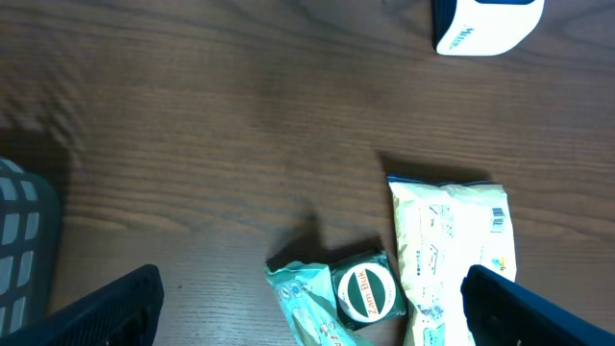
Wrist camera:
Compute the depth of the packet at pixel column 454, row 225 in camera coordinates. It's roughly 275 millimeters from the lens.
right of the claw: the packet at pixel column 454, row 225? Answer yes or no. Yes.
